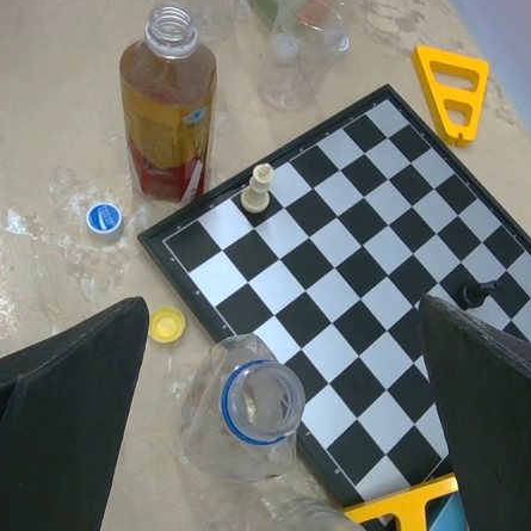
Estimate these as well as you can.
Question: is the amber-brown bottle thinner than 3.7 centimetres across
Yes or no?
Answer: No.

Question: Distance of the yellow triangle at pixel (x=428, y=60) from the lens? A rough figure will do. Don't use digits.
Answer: Fifty-five centimetres.

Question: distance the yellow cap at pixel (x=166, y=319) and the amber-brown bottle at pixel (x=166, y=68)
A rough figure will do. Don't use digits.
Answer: Twenty centimetres.

